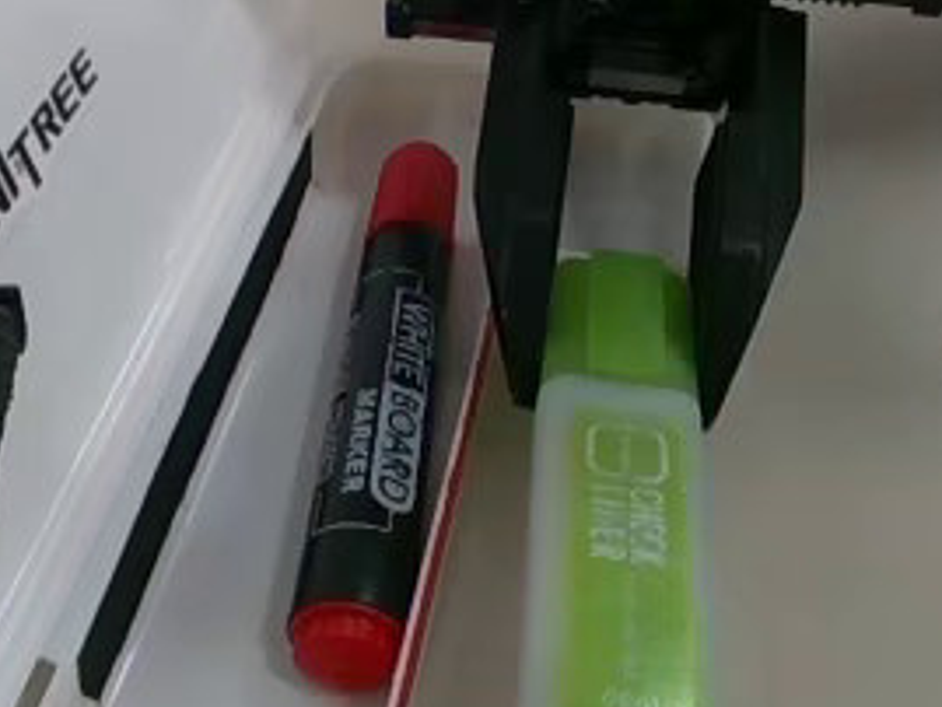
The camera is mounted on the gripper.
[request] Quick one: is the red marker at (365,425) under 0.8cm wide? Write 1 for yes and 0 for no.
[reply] 0
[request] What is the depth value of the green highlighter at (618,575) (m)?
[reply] 0.189m or so.
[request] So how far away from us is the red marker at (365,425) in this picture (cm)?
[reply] 23.6cm.
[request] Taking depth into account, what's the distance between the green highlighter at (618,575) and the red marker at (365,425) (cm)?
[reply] About 6.1cm.
